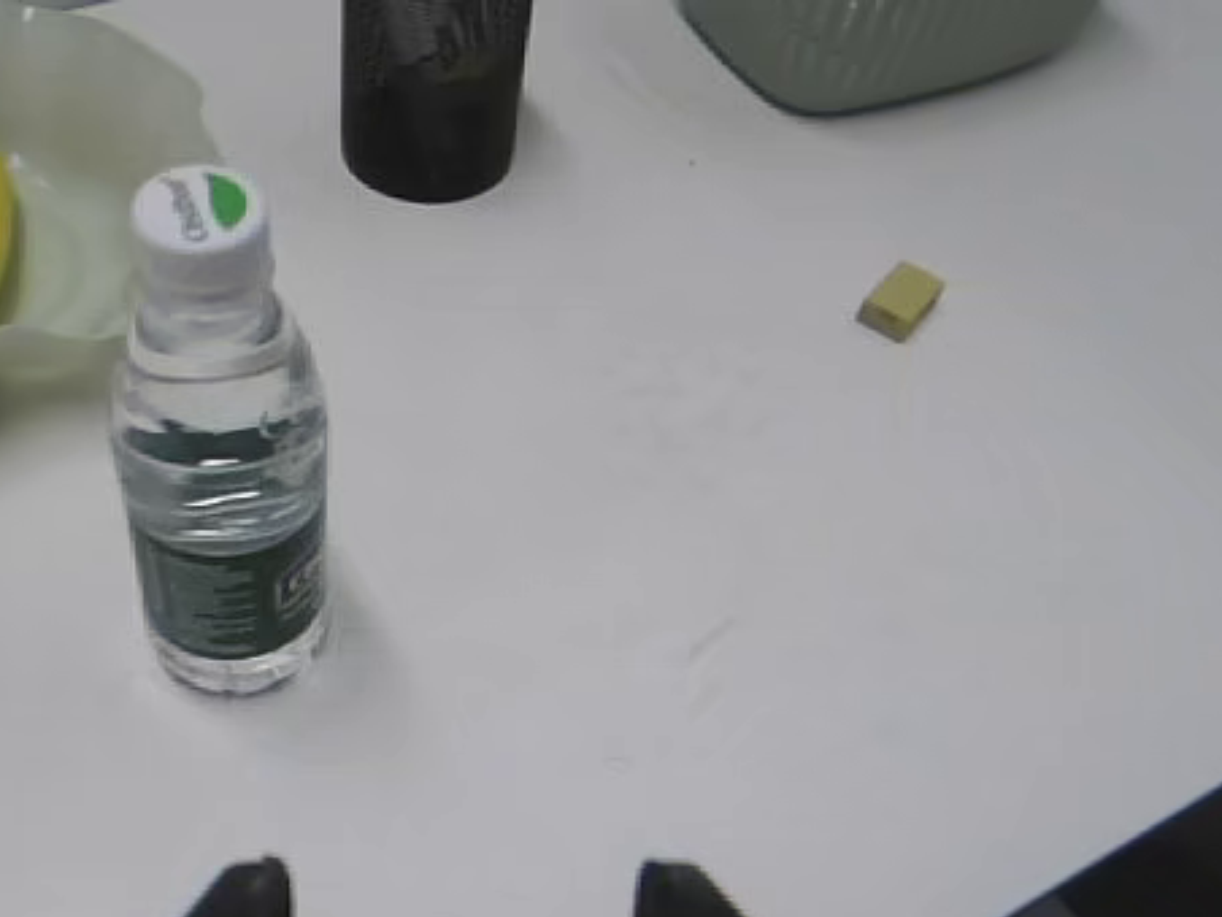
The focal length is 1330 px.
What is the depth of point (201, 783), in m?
0.408
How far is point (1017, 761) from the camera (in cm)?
42.9
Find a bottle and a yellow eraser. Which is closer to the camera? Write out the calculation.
Bottle: at (217, 404), depth: about 32.9 cm
Yellow eraser: at (907, 296), depth: about 53.7 cm
Depths: 32.9 < 53.7
Answer: bottle
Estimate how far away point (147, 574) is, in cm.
38.0
